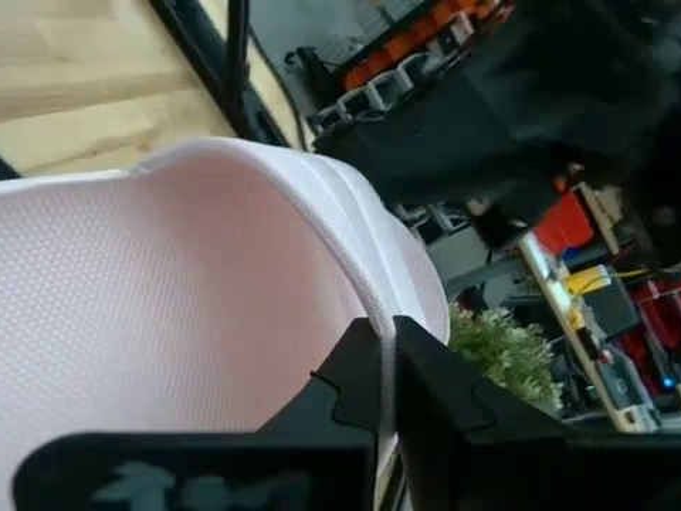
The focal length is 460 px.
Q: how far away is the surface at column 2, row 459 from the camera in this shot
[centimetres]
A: 12.7cm
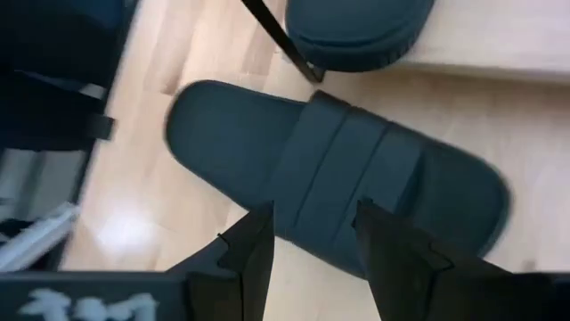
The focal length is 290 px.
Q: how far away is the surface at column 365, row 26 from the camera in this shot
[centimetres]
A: 14.5cm
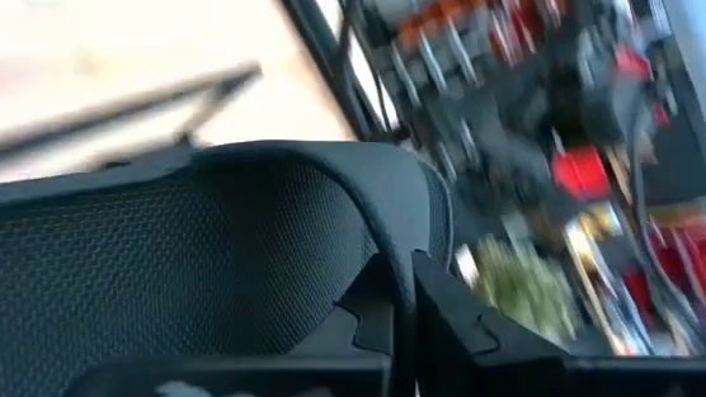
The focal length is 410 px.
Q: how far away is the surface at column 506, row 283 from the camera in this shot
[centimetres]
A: 62.3cm
